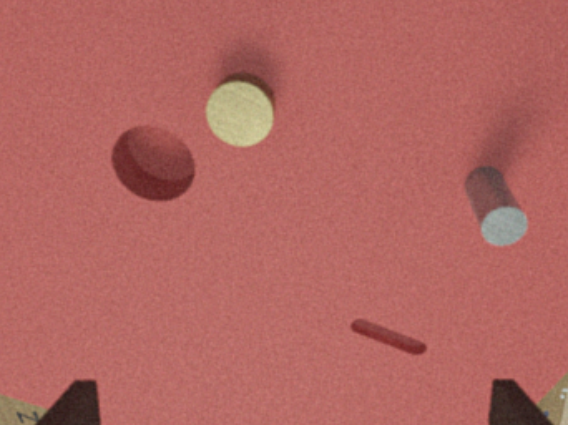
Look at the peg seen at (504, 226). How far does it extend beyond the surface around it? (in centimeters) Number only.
1.9
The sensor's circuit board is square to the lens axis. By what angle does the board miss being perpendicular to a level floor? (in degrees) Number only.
60
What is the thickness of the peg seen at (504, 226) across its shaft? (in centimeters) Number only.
0.9
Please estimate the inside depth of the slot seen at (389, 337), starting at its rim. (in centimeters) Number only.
0.4
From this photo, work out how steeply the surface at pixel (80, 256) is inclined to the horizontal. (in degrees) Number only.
0
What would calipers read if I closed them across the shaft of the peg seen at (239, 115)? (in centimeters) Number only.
1.4
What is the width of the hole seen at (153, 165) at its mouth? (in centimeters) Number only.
2.0
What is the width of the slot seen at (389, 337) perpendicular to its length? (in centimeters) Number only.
0.5
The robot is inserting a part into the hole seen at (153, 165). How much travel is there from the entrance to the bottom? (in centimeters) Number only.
1.2
